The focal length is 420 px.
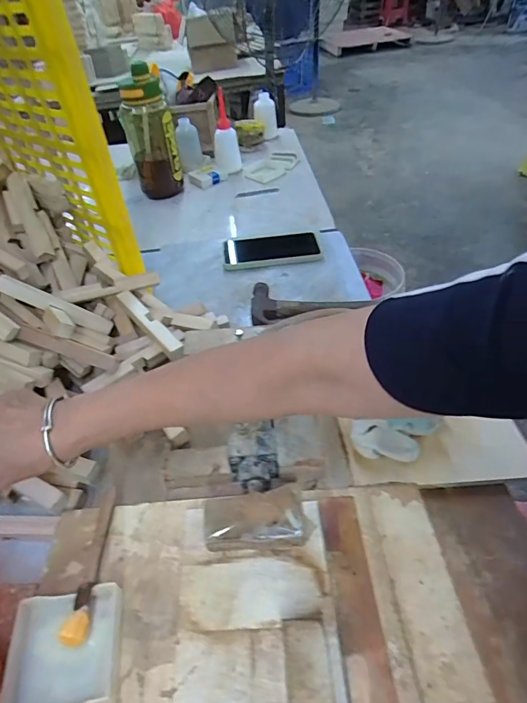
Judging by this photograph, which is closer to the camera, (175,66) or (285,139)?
(285,139)

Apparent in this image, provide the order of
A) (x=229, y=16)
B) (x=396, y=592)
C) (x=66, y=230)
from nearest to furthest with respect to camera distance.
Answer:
(x=396, y=592)
(x=66, y=230)
(x=229, y=16)

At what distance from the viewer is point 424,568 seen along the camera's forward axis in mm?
341

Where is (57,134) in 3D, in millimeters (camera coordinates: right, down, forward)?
(-250, -263, 481)

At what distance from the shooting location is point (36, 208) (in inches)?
21.89

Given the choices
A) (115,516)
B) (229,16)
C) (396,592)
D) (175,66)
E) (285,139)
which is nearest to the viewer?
(396,592)

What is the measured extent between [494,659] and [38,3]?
66.4 centimetres

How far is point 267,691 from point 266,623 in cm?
3.9

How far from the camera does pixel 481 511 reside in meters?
0.392

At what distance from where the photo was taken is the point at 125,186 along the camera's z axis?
0.935 m

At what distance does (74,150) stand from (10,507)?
41.0 centimetres

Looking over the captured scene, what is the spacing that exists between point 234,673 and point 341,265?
1.837 feet

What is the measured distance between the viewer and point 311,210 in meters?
0.856

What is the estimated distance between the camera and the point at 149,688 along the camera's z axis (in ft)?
0.964

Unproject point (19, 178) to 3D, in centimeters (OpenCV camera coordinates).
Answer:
(-34.3, -24.3, 55.7)

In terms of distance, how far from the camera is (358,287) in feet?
2.125

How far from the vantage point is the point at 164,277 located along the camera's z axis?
674 mm

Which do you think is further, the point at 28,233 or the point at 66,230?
the point at 66,230

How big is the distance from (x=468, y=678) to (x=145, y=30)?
2844 mm

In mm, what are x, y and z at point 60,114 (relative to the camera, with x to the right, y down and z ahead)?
(-233, -271, 453)

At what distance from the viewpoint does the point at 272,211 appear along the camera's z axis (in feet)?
2.798

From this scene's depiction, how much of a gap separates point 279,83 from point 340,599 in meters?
1.909

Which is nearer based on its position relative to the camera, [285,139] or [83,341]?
[83,341]
